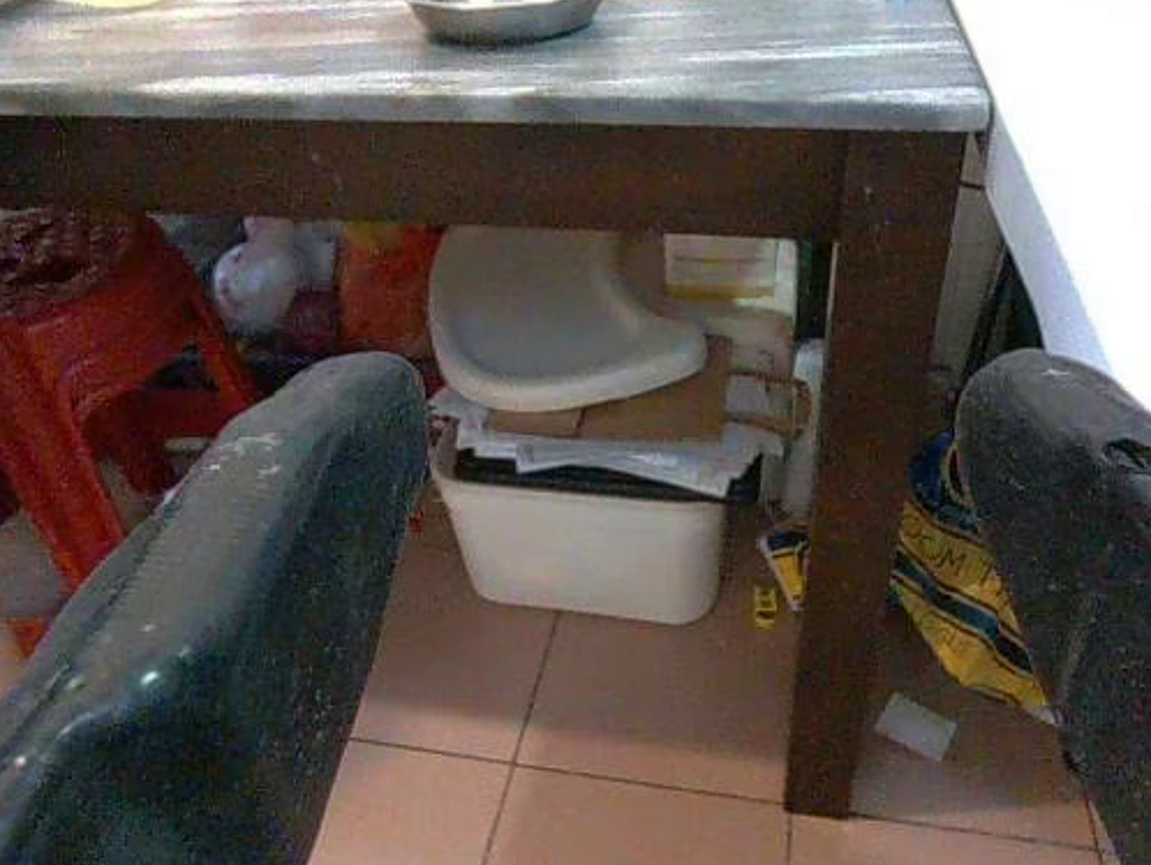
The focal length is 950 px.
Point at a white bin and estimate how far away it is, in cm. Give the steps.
Position in the image: (609, 556)
Endpoints: (447, 508), (717, 581)
Span in the image = √((717 − 447)² + (581 − 508)²) = 280 px
True span ≈ 30.2 cm
Distance = focal length × true span ÷ span in the image = 950 × 30.2 ÷ 280 = 102.5 cm
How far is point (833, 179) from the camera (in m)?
0.49
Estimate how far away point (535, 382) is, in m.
0.96
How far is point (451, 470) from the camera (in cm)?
97.5
